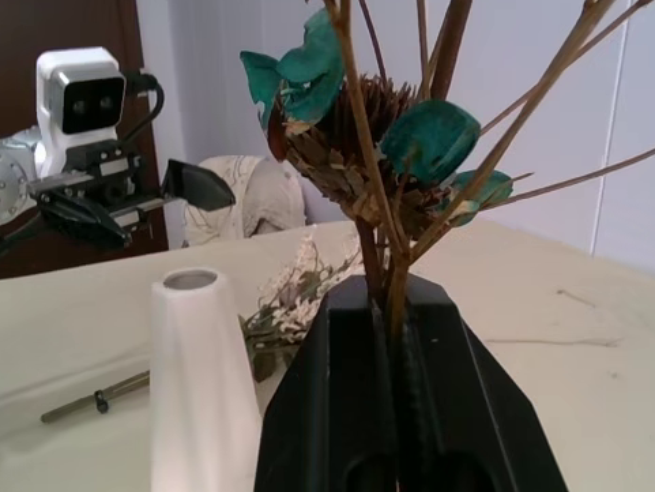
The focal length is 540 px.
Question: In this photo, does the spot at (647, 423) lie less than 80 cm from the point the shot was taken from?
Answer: Yes.

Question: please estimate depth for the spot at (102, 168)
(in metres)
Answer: 0.36 m.

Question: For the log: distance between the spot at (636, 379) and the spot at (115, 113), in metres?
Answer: 0.48 m.

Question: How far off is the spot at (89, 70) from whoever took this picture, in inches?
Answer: 14 in.

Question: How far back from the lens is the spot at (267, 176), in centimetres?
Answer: 148 cm.

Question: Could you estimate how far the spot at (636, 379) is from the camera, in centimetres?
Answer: 47 cm.

